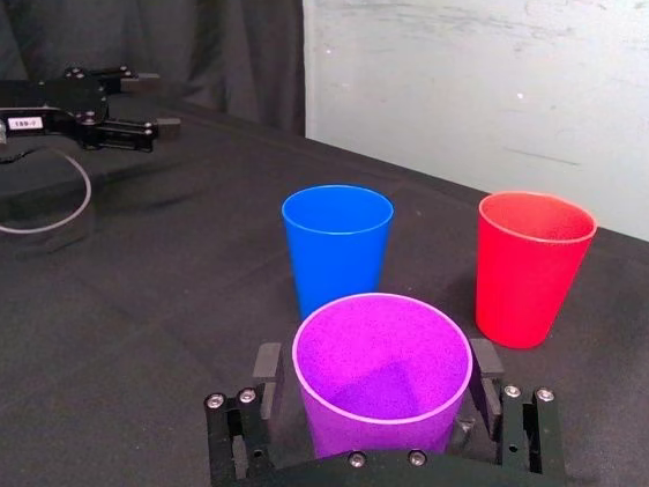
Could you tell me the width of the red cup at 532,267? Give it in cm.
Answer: 5.6 centimetres
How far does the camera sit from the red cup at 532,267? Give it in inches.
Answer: 9.5 inches
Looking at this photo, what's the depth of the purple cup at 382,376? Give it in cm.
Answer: 19.0 centimetres
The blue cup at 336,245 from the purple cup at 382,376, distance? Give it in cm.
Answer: 7.3 centimetres
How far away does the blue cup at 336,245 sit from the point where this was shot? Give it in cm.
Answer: 23.7 centimetres
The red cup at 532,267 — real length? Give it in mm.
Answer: 94 millimetres
